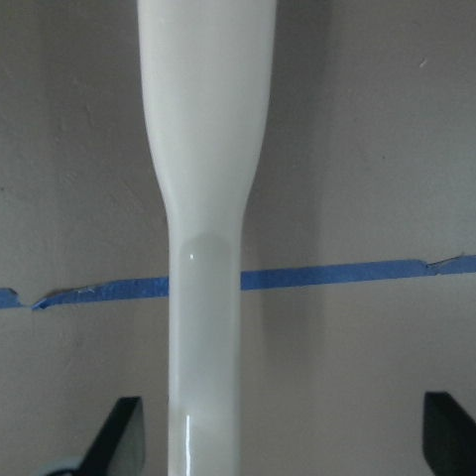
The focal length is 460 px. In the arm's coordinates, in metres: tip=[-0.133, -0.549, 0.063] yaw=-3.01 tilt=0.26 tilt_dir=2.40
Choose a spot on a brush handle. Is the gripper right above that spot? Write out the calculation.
Brush handle: pixel (206, 49)
Where the gripper would land: (248, 318)
Offset right in the picture ~ -0.019 m
Offset up in the picture ~ 0.116 m
Picture right, in the arm's axes = (cos(yaw), sin(yaw)) = (cos(-3.01), sin(-3.01)) = (-0.991, -0.131)
Picture up, in the arm's axes = (-sin(yaw), cos(yaw)) = (0.131, -0.991)
Move = offset right * picture right + offset up * picture up = -0.019 * (-0.991, -0.131) + 0.116 * (0.131, -0.991) = (0.034, -0.112) m
New position = tip + move = (-0.133, -0.549) + (0.034, -0.112) = (-0.099, -0.661) m
Distance to move = sqrt(0.034**2 + (-0.112)**2) = 0.117 m
Lined up (within 0.02 m)? 0.117 >= 0.02, so no
